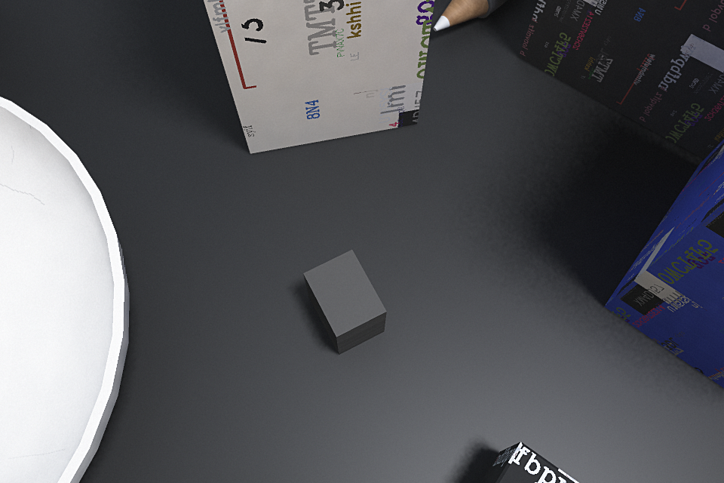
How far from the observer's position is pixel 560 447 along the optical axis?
0.237 metres

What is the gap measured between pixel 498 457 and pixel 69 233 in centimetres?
16.8

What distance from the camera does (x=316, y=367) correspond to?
0.810ft

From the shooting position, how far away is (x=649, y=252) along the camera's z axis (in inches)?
9.35

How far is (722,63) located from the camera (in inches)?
9.27

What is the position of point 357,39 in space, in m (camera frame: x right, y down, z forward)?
(-0.002, -0.066, 0.226)

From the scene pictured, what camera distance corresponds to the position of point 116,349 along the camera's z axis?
19.6cm

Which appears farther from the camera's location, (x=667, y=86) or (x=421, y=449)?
(x=667, y=86)

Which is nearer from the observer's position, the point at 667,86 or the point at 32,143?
the point at 32,143

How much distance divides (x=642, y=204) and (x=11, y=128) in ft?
0.768

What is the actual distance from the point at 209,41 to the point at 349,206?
10.0 centimetres

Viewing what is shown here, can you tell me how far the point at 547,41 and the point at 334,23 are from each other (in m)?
0.105

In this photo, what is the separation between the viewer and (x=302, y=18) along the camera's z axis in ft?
0.692

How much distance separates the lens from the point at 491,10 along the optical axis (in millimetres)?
295

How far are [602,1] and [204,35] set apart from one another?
164 millimetres

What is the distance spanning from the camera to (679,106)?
263 mm

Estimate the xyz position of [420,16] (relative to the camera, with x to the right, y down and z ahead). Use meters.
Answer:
(0.019, -0.072, 0.221)

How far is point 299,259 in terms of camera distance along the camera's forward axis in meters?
0.262

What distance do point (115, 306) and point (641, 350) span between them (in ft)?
0.594

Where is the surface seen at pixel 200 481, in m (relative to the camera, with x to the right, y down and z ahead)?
(-0.054, 0.081, 0.233)

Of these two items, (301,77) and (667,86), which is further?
(667,86)
